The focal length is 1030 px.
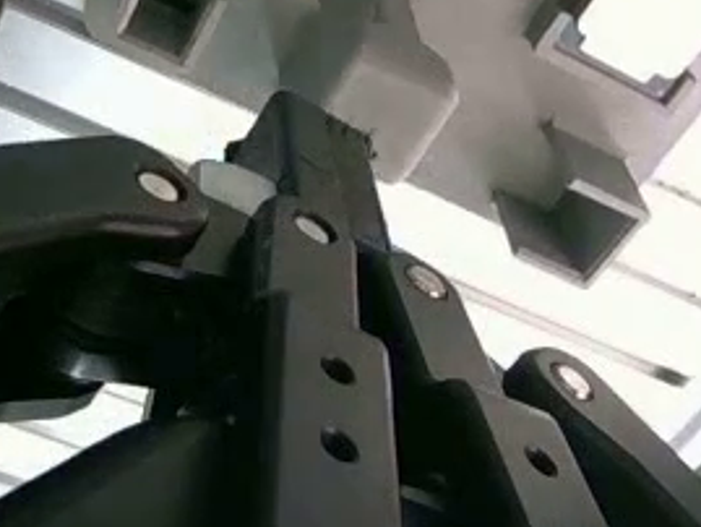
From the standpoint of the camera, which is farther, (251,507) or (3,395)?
(3,395)

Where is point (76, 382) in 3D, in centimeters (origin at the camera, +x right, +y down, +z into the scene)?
(-2.9, 1.3, 10.9)

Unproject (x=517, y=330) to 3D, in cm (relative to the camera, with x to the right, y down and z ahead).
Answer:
(7.0, 2.8, 45.2)

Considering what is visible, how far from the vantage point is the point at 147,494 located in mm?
78

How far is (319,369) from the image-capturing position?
9.2 centimetres

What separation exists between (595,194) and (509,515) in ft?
0.939

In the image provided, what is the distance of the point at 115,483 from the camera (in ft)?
0.255

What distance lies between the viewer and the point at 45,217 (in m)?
0.095

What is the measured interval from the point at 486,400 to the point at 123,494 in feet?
0.129

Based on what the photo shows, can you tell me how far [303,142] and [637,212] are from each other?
239mm

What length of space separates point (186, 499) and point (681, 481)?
57 mm

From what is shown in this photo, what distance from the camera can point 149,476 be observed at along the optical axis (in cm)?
8.0

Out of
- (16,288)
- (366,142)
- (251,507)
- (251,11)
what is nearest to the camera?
(251,507)

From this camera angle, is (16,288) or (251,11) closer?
(16,288)

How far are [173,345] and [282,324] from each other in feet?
0.070

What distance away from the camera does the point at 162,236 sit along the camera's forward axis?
0.344 ft

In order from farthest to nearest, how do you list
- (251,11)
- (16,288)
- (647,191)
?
(647,191) > (251,11) > (16,288)

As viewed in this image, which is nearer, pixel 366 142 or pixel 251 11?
pixel 366 142

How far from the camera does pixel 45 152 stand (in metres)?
0.105

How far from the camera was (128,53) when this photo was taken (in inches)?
14.32

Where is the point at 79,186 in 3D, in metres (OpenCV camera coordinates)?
(-0.027, -0.008, 0.102)

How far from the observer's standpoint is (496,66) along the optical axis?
1.225ft
